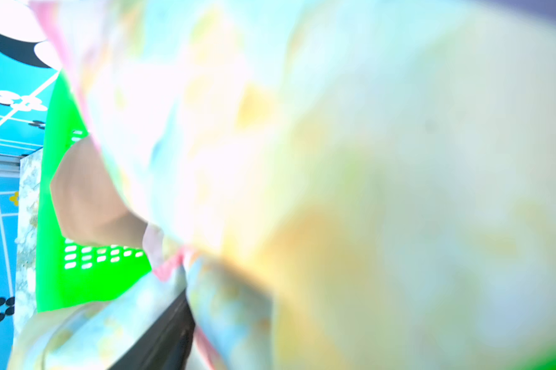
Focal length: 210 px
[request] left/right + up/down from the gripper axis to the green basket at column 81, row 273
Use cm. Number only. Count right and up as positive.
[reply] [-17.7, -7.8]
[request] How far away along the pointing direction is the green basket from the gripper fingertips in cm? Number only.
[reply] 7.7
